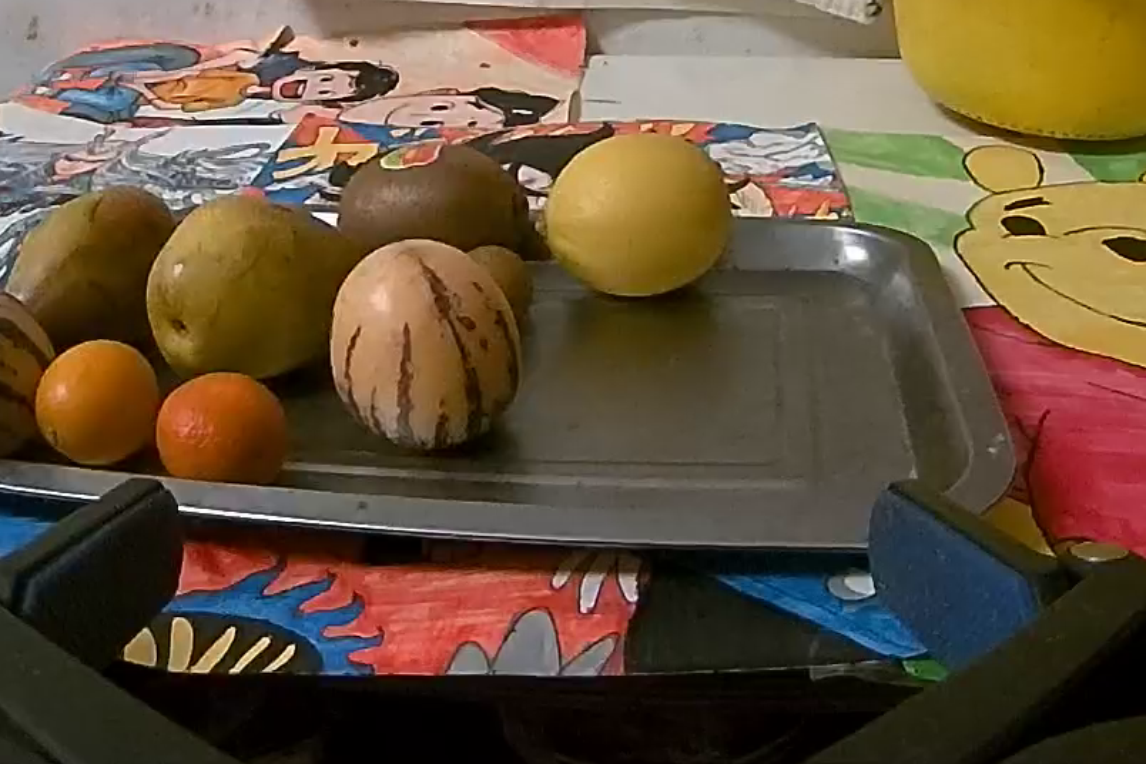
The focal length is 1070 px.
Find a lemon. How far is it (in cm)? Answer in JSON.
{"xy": [636, 211], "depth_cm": 33.5}
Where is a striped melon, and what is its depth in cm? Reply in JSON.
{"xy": [422, 328], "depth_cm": 25.8}
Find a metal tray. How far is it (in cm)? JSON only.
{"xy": [746, 411], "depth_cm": 28.1}
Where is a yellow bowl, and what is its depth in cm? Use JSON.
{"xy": [1064, 44], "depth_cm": 44.1}
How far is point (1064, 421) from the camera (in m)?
0.27
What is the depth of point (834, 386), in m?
0.29
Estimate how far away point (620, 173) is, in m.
0.34
